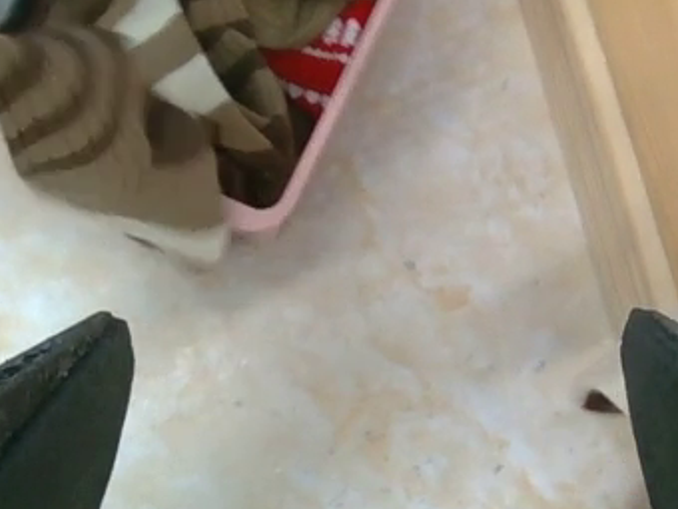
- the point at (485, 58) distance from viewpoint: 48.1 cm
- range to the point at (477, 418): 43.7 cm
- deeper object, the point at (118, 400) vs the point at (375, 104): the point at (375, 104)
